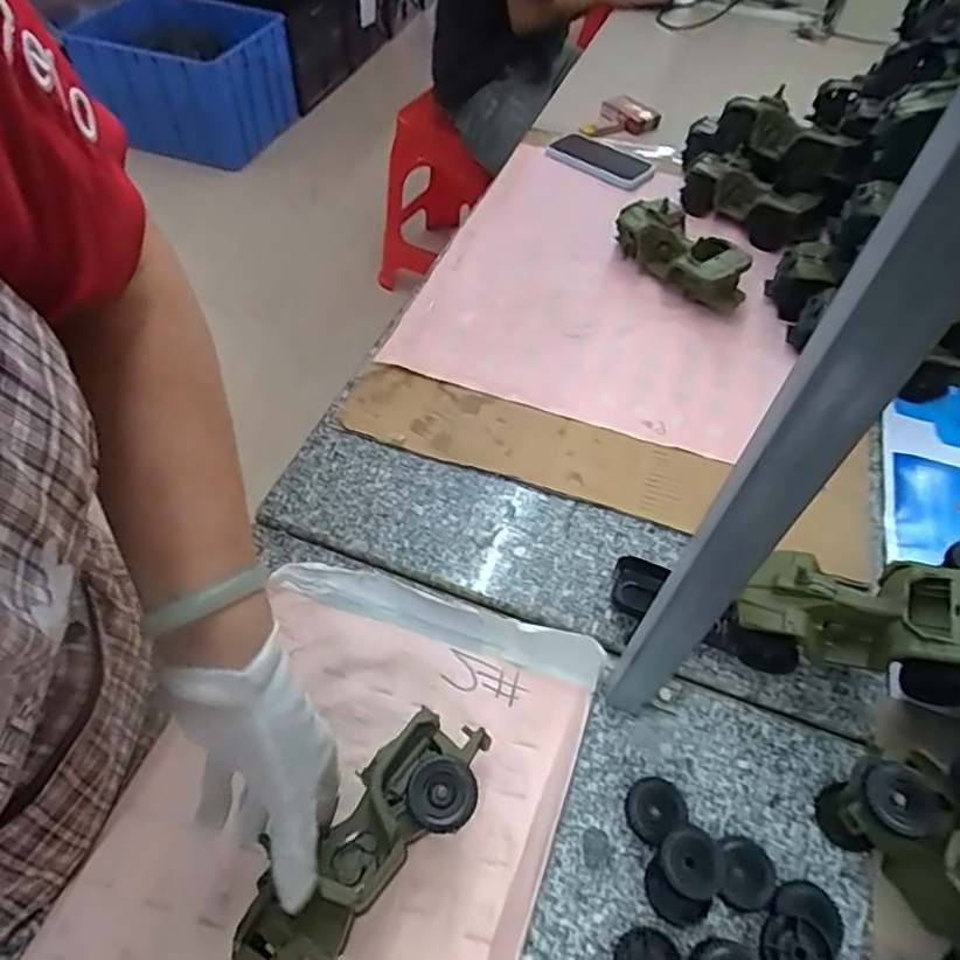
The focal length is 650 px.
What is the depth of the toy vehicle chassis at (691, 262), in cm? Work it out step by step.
Edges: (618, 213), (744, 298)
Real size ~ 19.1 cm
Apparent size = sqrt((744 - 618)**2 + (298 - 213)**2) = 152 px
Depth = focal length * real size / apparent size = 650 * 19.1 / 152 = 81.7 cm
